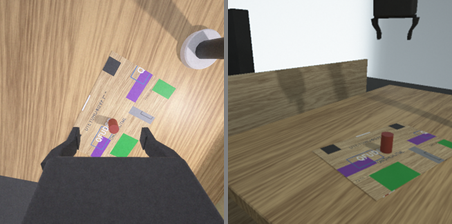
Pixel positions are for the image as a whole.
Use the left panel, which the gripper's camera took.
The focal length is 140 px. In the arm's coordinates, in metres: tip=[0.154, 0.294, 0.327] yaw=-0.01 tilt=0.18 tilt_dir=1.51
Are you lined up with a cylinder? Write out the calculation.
Cylinder: at (113, 126)
Going straight down, the gripper lands at: (104, 89)
Gap right in the image ~ 0.025 m
Gap up in the image ~ -0.092 m
Image right, in the arm's axes = (cos(yaw), sin(yaw)) = (cos(-0.01), sin(-0.01)) = (1.000, -0.010)
Image up, in the arm's axes = (-sin(yaw), cos(yaw)) = (0.010, 1.000)
Move = gap right * image right + gap up * image up = 0.025 * (1.000, -0.010) + (-0.092) * (0.010, 1.000) = (0.024, -0.092) m
New position = tip + move = (0.154, 0.294) + (0.024, -0.092) = (0.178, 0.202) m
Distance to move = sqrt(0.024**2 + (-0.092)**2) = 0.095 m
Lined up (within 0.02 m)? 0.095 >= 0.02, so no
